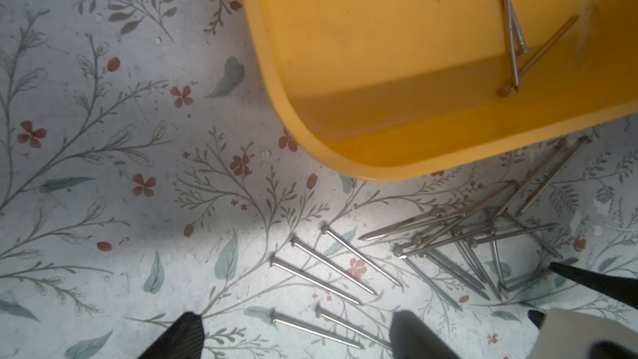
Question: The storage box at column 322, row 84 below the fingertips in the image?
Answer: no

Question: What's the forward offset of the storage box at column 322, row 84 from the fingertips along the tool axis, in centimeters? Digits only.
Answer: 9.7

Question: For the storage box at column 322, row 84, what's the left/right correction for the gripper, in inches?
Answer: 0.7 to the right

